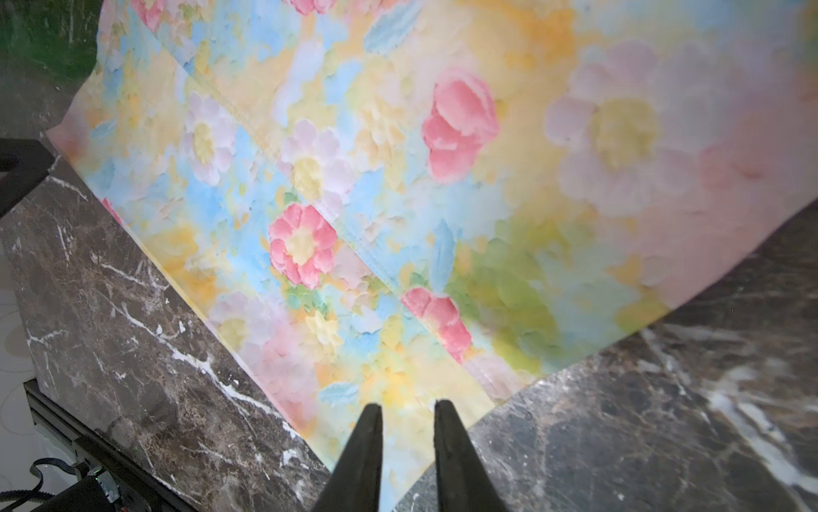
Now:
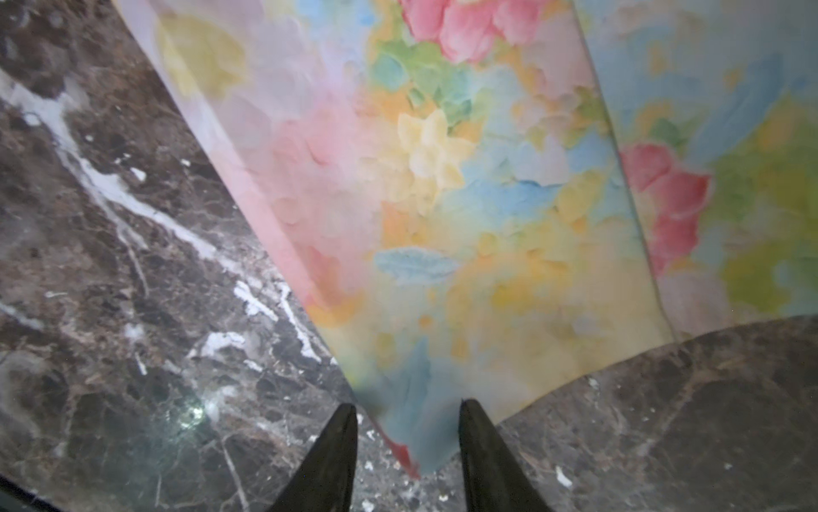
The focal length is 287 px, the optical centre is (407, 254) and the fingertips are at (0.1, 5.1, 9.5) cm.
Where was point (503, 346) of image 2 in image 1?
[399, 430]
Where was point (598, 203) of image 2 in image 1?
[404, 331]
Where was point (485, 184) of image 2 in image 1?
[350, 339]
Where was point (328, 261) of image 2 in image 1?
[296, 405]
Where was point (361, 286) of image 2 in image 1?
[314, 413]
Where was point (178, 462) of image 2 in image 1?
out of view
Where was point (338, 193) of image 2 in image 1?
[293, 367]
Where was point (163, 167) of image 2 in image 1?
[242, 376]
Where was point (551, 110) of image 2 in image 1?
[357, 294]
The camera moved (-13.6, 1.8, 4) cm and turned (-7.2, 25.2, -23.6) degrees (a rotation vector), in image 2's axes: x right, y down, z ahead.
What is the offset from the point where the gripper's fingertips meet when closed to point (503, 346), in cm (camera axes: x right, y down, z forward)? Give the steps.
Same point in image 1: (399, 430)
Lens distortion: small
Without the rotation = (399, 430) rotated by (7.2, -25.2, 23.6) degrees = (196, 363)
Disparity in x = 196 − 503 = -307 px
Pixels from centre = 196 − 407 = -211 px
Depth = (focal length × move right − pixels from centre × move ahead) / disparity = (287 × (-13.6) − (-211) × 4) / (-307) = (-3903.2 − (-844)) / (-307) = -3059.2 / (-307) = 10.0 cm
Right of the camera ≈ 3.3 cm
Down from the camera ≈ 3.0 cm
Offset = (right, down, depth) − fingertips = (3.3, 3.0, 10.0) − (0.1, 5.1, 9.5) = (3.2, -2.1, 0.5) cm
Would closing now pinch that exact spot? maybe
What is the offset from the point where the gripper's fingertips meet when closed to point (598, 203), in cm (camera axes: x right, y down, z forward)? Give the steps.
Same point in image 1: (404, 331)
Lens distortion: small
Without the rotation = (404, 331) rotated by (7.2, -25.2, 23.6) degrees = (246, 265)
Disparity in x = 246 − 598 = -352 px
Pixels from centre = 246 − 407 = -161 px
Depth = (focal length × move right − pixels from centre × move ahead) / disparity = (287 × (-13.6) − (-161) × 4) / (-352) = (-3903.2 − (-644)) / (-352) = -3259.2 / (-352) = 9.3 cm
Right of the camera ≈ 6.2 cm
Down from the camera ≈ -1.5 cm
Offset = (right, down, depth) − fingertips = (6.2, -1.5, 9.3) − (0.1, 5.1, 9.5) = (6.1, -6.6, -0.2) cm
Would closing now pinch that exact spot? no
